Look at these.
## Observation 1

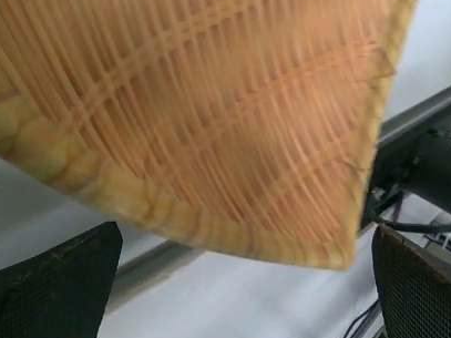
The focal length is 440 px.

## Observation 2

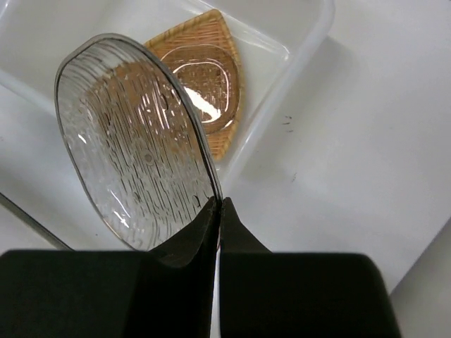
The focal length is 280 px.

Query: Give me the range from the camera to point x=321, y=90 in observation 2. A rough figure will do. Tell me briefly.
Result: The range from the camera to point x=321, y=90 in observation 2 is 18in.
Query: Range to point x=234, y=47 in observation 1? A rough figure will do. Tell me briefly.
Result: The distance between the lens and point x=234, y=47 in observation 1 is 7in.
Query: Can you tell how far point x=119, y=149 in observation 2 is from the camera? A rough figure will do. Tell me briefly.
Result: Looking through the camera, point x=119, y=149 in observation 2 is about 7in away.
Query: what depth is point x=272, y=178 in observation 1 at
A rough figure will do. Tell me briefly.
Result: Point x=272, y=178 in observation 1 is at a depth of 7in.
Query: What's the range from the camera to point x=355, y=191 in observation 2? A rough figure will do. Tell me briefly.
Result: The distance from the camera to point x=355, y=191 in observation 2 is 18in.
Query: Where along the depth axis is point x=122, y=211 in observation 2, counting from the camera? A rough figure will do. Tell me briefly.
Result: The camera is separated from point x=122, y=211 in observation 2 by 8in.
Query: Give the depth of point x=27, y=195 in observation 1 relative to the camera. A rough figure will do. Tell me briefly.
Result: Point x=27, y=195 in observation 1 is at a depth of 6in.
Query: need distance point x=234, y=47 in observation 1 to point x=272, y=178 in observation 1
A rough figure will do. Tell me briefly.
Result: The actual distance between point x=234, y=47 in observation 1 and point x=272, y=178 in observation 1 is close to 2in.
